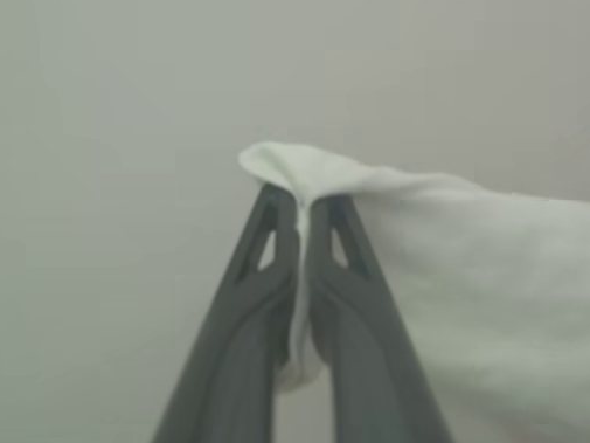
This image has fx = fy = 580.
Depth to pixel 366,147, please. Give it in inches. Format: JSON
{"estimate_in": 16.5}
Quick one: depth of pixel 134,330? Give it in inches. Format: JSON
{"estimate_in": 18.8}
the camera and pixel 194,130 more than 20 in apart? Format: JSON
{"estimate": false}
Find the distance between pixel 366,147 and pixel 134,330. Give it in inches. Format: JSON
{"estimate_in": 9.3}
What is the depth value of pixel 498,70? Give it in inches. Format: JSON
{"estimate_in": 15.7}
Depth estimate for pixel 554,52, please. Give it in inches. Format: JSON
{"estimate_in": 15.5}
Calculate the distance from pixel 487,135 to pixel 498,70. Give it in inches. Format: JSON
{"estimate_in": 1.9}
